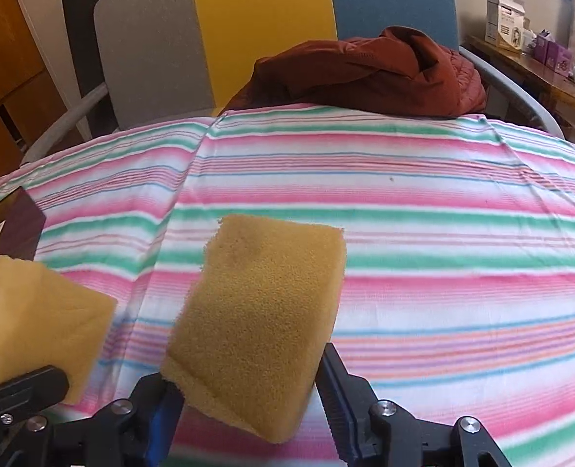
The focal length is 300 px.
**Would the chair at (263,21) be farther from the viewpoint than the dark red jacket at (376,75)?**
Yes.

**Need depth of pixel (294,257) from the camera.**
Somewhere near 10.2 cm.

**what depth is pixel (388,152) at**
That's 28.1 cm.

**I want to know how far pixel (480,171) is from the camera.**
25.9 cm.

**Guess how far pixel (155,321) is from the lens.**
Close to 17.1 cm.

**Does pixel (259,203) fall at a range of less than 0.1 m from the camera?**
No.

